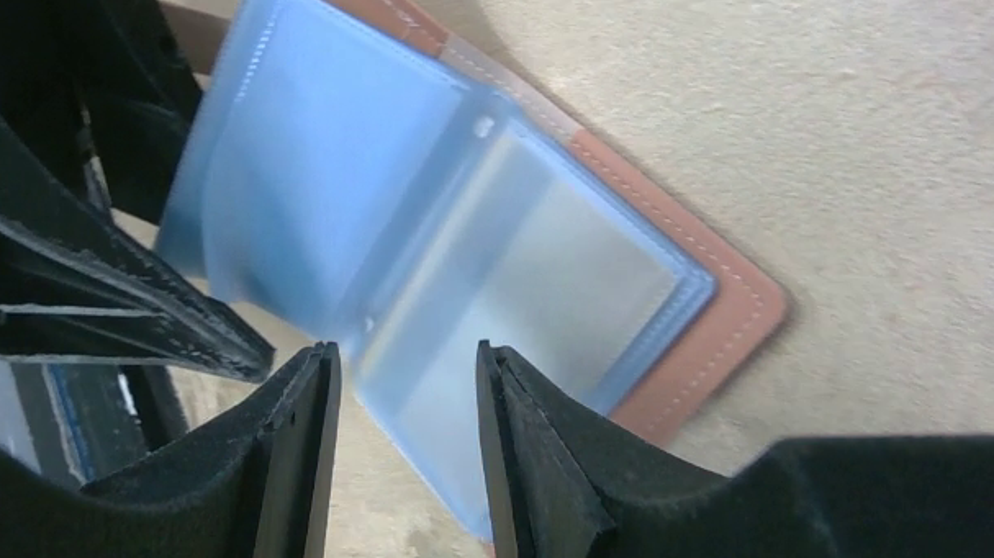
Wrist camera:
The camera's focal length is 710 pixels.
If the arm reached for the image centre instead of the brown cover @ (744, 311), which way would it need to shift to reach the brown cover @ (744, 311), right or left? Right
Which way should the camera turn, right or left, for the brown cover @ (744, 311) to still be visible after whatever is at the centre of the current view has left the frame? Right
